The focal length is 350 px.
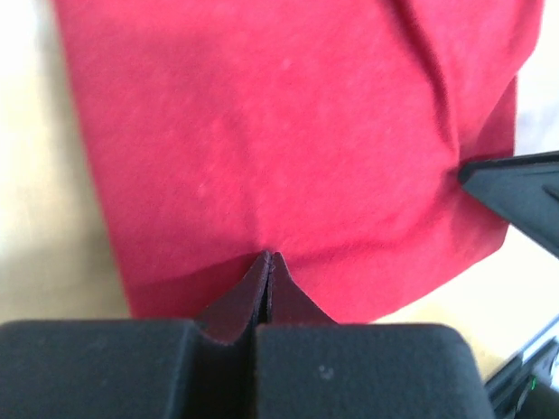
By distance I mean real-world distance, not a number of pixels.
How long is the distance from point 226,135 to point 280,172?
2.7cm

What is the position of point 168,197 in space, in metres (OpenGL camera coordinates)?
(-0.038, 0.004, -0.121)

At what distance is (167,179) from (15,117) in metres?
0.04

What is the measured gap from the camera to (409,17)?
6.16 inches

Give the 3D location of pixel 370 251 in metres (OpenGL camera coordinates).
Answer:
(0.046, -0.021, -0.178)

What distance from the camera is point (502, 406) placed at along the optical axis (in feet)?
1.21

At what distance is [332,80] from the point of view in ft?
0.48

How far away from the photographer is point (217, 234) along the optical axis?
13.3cm

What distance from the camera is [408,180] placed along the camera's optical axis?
0.18m

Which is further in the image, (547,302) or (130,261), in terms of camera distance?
(547,302)

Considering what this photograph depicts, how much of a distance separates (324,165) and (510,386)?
384mm

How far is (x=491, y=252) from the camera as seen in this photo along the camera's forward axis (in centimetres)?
23.8

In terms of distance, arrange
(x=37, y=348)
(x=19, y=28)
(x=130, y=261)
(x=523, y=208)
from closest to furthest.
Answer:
(x=37, y=348) < (x=19, y=28) < (x=130, y=261) < (x=523, y=208)

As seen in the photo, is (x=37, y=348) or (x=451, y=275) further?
(x=451, y=275)

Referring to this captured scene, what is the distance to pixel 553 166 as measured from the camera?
0.17 m

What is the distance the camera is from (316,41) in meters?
0.14

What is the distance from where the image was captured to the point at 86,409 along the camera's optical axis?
0.03 meters

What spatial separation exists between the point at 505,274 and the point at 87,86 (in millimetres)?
342

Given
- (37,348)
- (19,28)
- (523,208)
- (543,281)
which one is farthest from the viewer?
(543,281)

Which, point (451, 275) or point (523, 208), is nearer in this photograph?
point (523, 208)

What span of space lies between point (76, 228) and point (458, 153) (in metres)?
0.19

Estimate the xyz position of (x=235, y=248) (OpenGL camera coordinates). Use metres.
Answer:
(-0.017, -0.015, -0.139)

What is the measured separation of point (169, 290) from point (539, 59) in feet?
0.95
